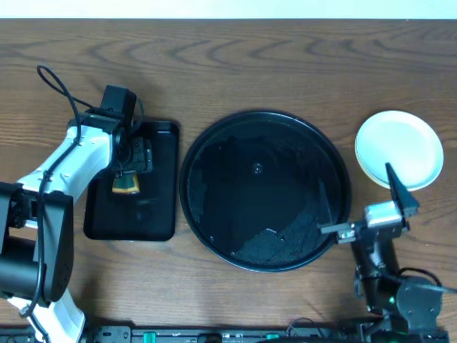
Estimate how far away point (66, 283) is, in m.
0.520
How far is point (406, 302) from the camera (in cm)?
52.3
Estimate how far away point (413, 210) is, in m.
0.619
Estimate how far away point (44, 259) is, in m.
0.470
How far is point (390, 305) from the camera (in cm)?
55.1
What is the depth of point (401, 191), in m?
0.615
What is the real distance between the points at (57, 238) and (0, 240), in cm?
6.5
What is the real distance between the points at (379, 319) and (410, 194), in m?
0.180
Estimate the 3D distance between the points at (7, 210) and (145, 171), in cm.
40.1
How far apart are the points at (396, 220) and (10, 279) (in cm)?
53.4
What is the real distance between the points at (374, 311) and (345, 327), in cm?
11.3
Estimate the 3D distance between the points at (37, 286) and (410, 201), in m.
0.500
